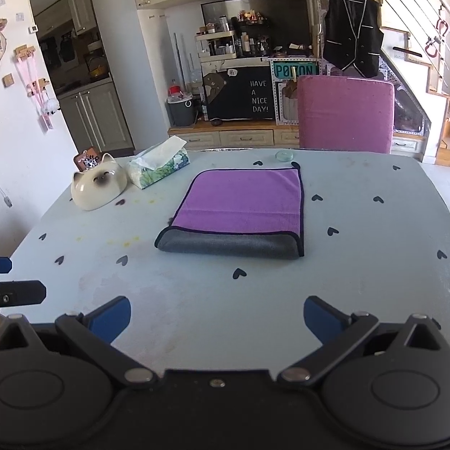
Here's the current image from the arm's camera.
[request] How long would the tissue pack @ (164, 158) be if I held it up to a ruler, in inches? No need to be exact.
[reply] About 7 in, I think.
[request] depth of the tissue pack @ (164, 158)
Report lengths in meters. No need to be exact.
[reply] I'd estimate 0.74 m.
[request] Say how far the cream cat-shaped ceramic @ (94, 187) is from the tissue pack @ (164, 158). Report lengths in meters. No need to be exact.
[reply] Somewhere around 0.22 m.
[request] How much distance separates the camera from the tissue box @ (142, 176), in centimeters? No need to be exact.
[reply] About 71 cm.
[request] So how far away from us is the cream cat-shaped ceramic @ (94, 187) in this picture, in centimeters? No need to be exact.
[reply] Approximately 68 cm.
